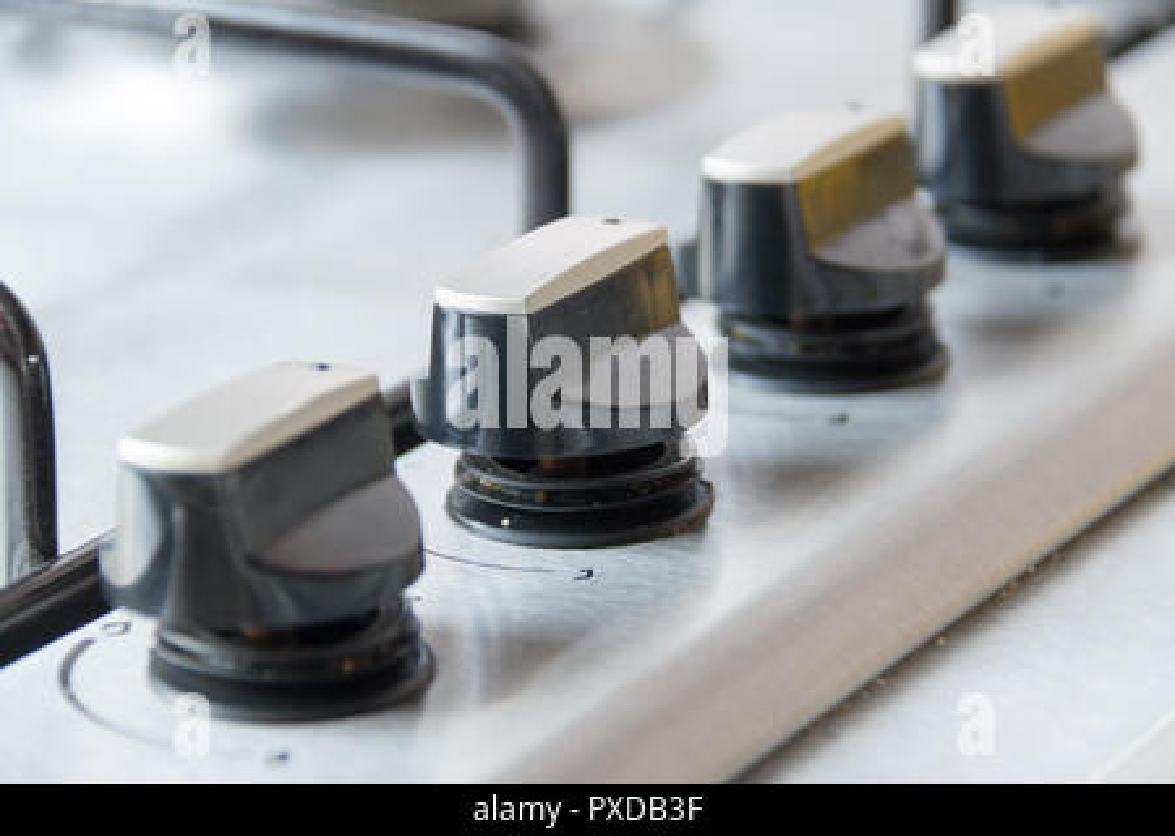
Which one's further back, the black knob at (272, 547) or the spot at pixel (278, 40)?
the spot at pixel (278, 40)

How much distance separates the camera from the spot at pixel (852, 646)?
49.6 cm

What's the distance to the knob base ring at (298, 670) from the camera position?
45.5 cm

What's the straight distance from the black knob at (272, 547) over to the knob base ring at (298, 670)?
2.1 cm

